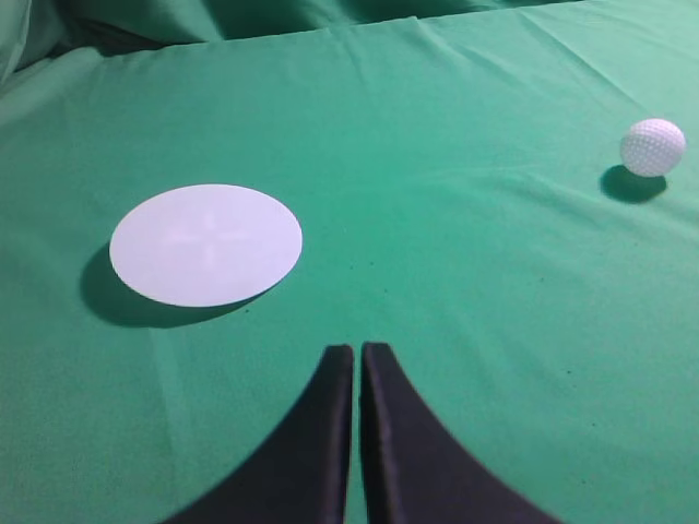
(1) Can you see whether the surface at (675,334) or the surface at (119,159) is farther from the camera?
(A) the surface at (119,159) (B) the surface at (675,334)
Solution: (A)
(2) Less than 20 cm between the lens and the flat white round plate seen at (206,245)?
(A) Yes (B) No
Solution: (B)
(3) Camera-to-surface at (482,114) range?
(A) 48 cm (B) 16 cm (C) 28 cm (D) 10 cm
Solution: (A)
(4) What is the direct line distance between the flat white round plate seen at (206,245) and the surface at (130,223)?
(A) 6 cm (B) 9 cm (C) 14 cm (D) 4 cm
Solution: (A)
(5) Depth to the surface at (130,223), please.
(A) 36 cm (B) 8 cm (C) 17 cm
Solution: (A)
